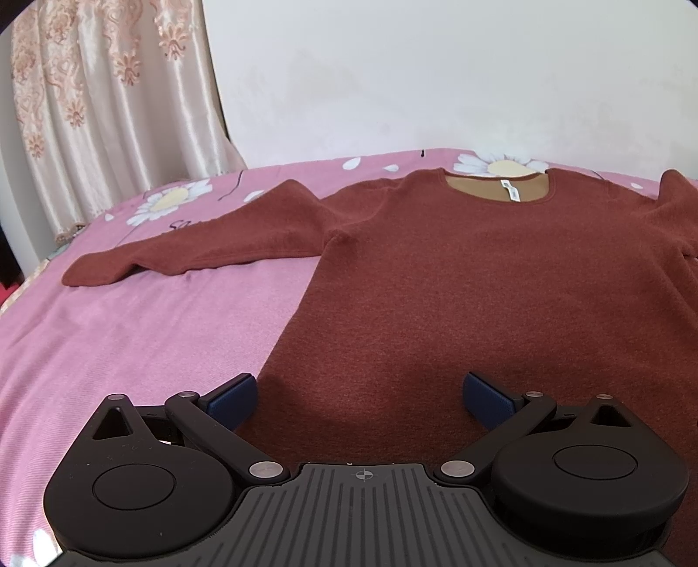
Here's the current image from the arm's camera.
I want to know how far the spot at (163, 309) is from the spot at (257, 421).
[A] 17.7 centimetres
[B] 25.1 centimetres
A
How far back from the lens is the spot at (192, 210)?
[A] 21.9 centimetres
[B] 45.2 centimetres
[C] 10.6 centimetres
[D] 93.1 centimetres
B
Which is closer: the spot at (404, 337), the spot at (189, 204)?
[A] the spot at (404, 337)
[B] the spot at (189, 204)
A
Say the depth of the spot at (257, 421).
[A] 69.5 centimetres
[B] 14.8 centimetres
[C] 32.1 centimetres
[D] 6.8 centimetres
B
The spot at (453, 207) is how far from the camera?
[A] 5.1 centimetres
[B] 9.4 centimetres
[C] 32.2 centimetres
[D] 17.4 centimetres
C
